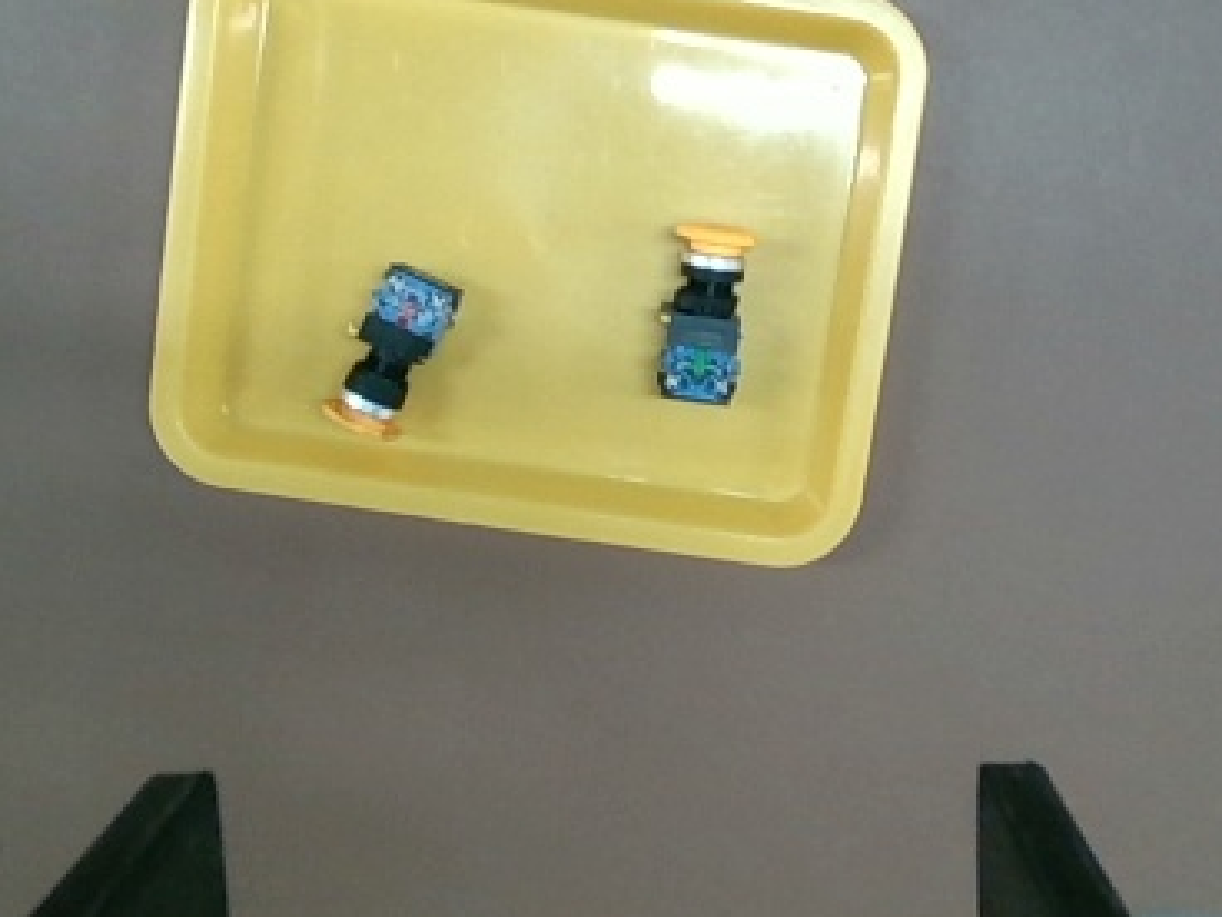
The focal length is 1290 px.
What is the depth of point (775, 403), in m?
0.613
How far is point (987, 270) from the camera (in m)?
0.603
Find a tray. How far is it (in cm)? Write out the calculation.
Location: (489, 114)
Edge pixels: (174, 187), (891, 289)
Size in pixels = sqrt((891 - 174)^2 + (289 - 187)^2) = 724 px
Physical size: about 33.0 cm
Depth = focal length * physical size / size in pixels = 1290 * 33.0 / 724 = 58.8 cm
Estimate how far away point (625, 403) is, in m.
0.615
